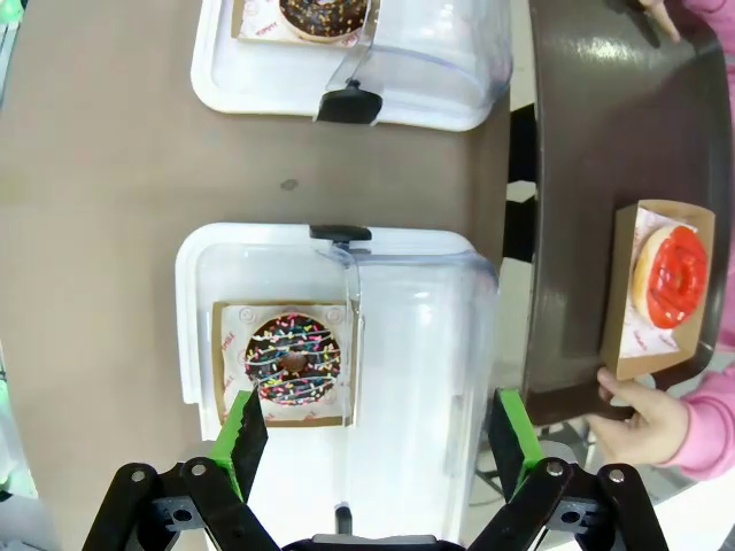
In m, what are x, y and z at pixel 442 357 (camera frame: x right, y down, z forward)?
(0.083, 0.081, 0.454)

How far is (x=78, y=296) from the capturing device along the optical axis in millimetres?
368

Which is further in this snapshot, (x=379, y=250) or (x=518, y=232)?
(x=518, y=232)

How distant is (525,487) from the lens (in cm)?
8.4

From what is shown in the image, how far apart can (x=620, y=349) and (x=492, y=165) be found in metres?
0.247

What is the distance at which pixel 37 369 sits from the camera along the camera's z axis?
0.367m

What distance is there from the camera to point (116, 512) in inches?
2.78

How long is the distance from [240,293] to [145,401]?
172 mm

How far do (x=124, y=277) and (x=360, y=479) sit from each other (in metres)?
0.352

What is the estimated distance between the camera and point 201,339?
1.261ft

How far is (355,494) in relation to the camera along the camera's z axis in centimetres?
46.7

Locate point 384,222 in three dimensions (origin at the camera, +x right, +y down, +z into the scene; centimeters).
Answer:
(1.7, -6.4, 42.5)

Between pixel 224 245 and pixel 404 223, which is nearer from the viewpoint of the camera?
pixel 224 245

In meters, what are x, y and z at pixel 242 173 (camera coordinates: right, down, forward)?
(-0.123, -0.109, 0.386)

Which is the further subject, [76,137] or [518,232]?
[518,232]

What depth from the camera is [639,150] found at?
0.939ft

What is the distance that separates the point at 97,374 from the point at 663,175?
0.605 m

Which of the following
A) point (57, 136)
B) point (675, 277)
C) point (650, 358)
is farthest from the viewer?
point (57, 136)

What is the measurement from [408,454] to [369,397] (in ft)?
0.312

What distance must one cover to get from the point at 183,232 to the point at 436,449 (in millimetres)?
380

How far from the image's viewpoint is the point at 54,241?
0.353 meters

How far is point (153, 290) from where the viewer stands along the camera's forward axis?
38.6cm

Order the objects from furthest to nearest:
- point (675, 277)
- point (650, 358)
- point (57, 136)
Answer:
point (57, 136)
point (650, 358)
point (675, 277)
